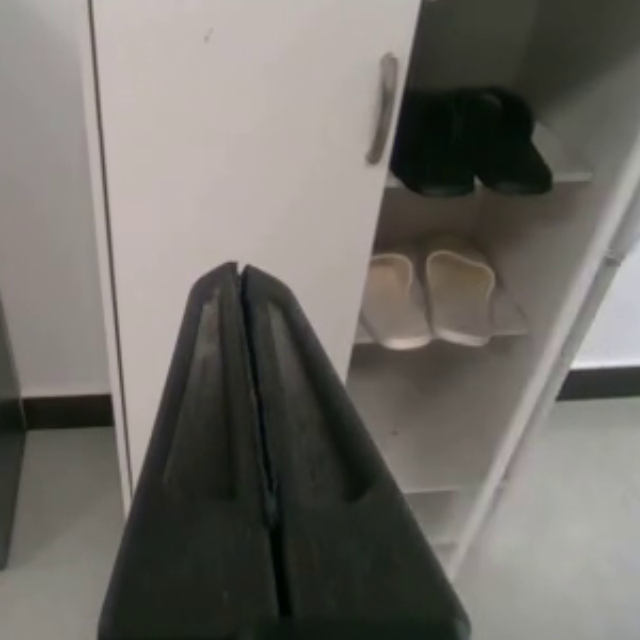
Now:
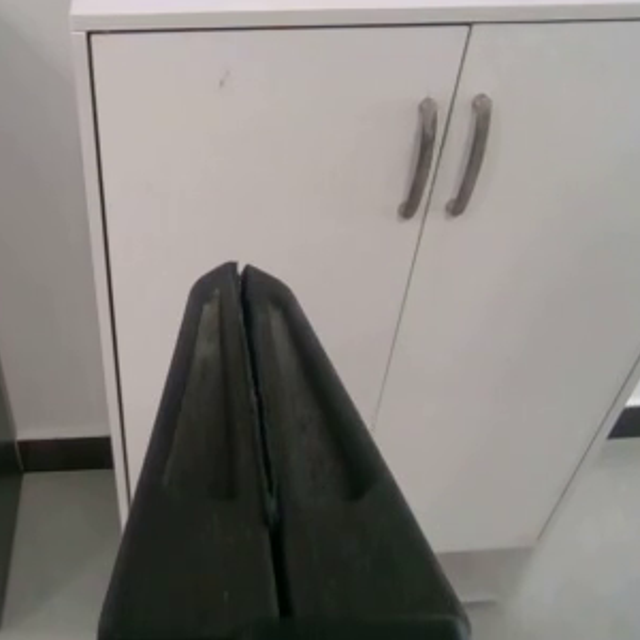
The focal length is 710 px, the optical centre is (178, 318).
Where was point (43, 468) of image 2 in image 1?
[46, 425]
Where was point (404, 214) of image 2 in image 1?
[370, 160]
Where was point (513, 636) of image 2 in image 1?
[483, 574]
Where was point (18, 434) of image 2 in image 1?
[22, 391]
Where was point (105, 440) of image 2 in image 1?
[106, 399]
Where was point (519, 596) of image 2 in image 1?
[490, 538]
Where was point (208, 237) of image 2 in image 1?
[195, 189]
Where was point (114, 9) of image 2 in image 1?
out of view
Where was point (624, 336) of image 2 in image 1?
[573, 278]
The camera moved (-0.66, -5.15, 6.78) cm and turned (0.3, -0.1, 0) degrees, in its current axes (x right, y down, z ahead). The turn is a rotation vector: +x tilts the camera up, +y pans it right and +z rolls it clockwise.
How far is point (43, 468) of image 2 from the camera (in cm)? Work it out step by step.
Match in image 1: (46, 425)
Lens distortion: small
With the camera's turn undone = (46, 425) rotated by (-0.3, 0.1, 0) degrees = (47, 429)
Parallax in y = 429 - 468 = -39 px
Pixels from centre = 429 - 318 = 111 px
Depth = (focal length * move down - pixels from centre * move ahead) / parallax = (710 * (-5.15) - 111 * 6.78) / (-39) = (-3656.5 - 752.58) / (-39) = -4409.08 / (-39) = 113.1 cm
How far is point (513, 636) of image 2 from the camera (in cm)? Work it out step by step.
Match in image 1: (483, 574)
Lens distortion: small
With the camera's turn undone = (483, 574) rotated by (-0.3, 0.1, 0) degrees = (485, 578)
Parallax in y = 578 - 636 = -58 px
Pixels from centre = 578 - 318 = 260 px
Depth = (focal length * move down - pixels from centre * move ahead) / parallax = (710 * (-5.15) - 260 * 6.78) / (-58) = (-3656.5 - 1762.8) / (-58) = -5419.3 / (-58) = 93.4 cm
